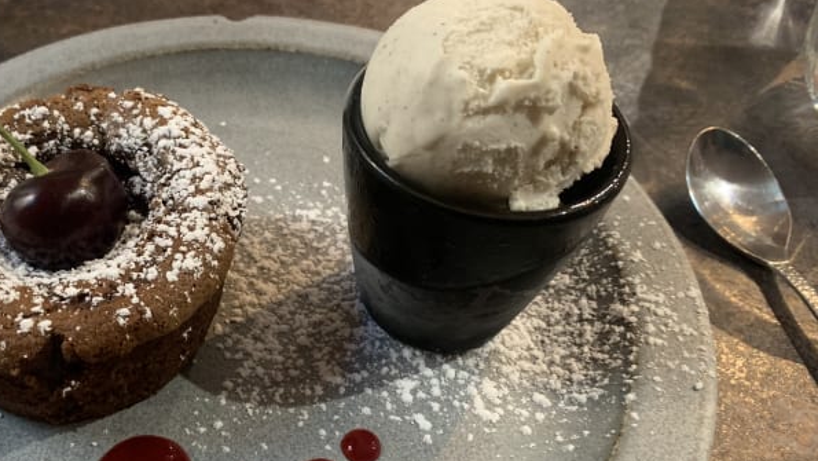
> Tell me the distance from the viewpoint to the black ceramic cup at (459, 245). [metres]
It's 0.220 metres away.
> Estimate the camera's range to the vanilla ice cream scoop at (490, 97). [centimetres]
The camera is 20.7 centimetres from the vanilla ice cream scoop at (490, 97).
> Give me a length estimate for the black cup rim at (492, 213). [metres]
Somewhere around 0.059 metres.
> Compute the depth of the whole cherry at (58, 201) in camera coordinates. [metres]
Roughly 0.225 metres from the viewpoint.
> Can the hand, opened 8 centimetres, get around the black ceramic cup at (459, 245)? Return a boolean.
true
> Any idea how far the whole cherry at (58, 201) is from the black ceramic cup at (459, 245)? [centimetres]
I get 8.8 centimetres.
